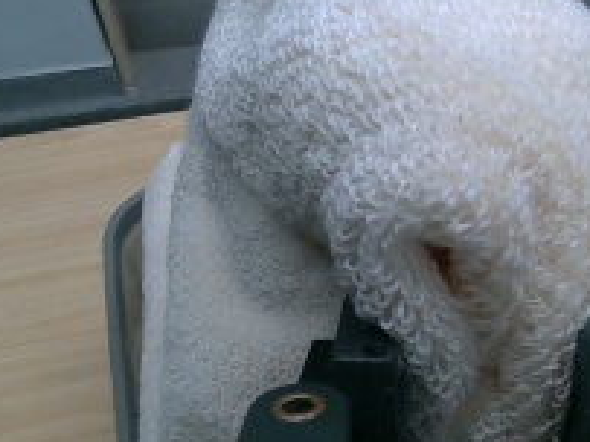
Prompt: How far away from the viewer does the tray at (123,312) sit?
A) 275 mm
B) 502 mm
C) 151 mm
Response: A)

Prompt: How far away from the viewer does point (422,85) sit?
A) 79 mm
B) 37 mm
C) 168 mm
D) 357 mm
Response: A)

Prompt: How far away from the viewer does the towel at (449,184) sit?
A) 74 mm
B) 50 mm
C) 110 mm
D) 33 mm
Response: A)

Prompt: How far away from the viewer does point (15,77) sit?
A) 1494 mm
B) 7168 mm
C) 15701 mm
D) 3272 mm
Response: A)

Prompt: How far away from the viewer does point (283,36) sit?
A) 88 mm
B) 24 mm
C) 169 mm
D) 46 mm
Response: A)

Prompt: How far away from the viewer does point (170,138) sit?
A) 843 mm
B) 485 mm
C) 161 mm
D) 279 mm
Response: B)

